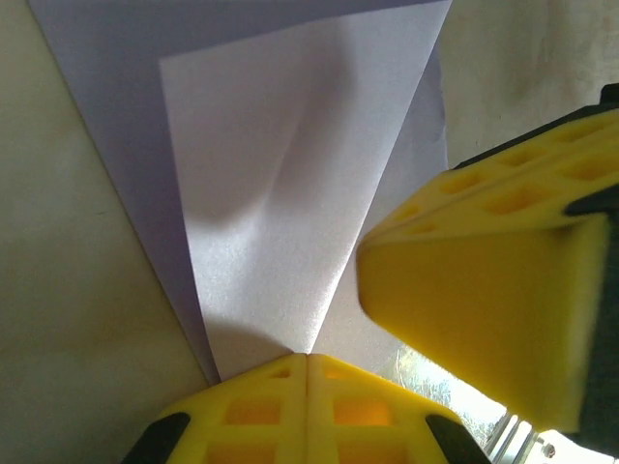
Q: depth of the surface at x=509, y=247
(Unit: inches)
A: 2.0 inches
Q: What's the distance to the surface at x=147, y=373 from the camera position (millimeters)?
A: 69 millimeters
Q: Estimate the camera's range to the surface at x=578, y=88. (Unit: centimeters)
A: 20.6 centimeters
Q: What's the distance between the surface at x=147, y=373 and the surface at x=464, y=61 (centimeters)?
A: 12.8 centimeters
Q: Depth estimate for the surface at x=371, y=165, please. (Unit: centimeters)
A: 10.2 centimeters
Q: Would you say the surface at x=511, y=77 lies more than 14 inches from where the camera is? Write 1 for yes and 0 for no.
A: 0
